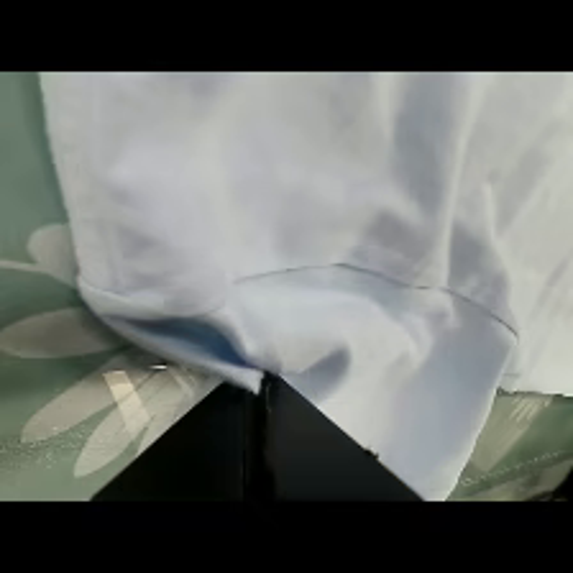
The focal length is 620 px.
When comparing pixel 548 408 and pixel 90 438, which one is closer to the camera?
pixel 90 438

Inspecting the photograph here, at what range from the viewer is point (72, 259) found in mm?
126

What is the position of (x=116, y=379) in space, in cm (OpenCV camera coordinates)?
(-3.7, 2.1, 15.2)

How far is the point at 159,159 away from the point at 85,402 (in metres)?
0.06

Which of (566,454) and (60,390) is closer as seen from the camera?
(60,390)

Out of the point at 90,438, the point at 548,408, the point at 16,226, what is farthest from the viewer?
the point at 548,408

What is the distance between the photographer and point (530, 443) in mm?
465

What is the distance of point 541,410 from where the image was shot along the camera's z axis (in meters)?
0.43

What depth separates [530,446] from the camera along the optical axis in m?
0.47

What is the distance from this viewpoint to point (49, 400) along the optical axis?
0.14 meters

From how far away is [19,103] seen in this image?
0.10m

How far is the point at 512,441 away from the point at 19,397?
377 millimetres

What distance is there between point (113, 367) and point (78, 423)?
1.8cm

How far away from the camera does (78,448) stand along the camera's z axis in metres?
0.16

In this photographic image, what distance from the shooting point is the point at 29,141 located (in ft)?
0.35

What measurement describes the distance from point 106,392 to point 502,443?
0.34m

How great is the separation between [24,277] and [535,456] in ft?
1.59

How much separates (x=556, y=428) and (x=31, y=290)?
469 mm

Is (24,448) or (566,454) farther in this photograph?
(566,454)

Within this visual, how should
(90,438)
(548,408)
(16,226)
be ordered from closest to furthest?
(16,226), (90,438), (548,408)

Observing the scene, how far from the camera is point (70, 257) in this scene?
4.93 inches

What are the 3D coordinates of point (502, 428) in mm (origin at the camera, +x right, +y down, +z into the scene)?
(152, 85, 395)

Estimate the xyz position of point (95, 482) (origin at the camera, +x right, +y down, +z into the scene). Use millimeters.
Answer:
(-47, 51, 168)
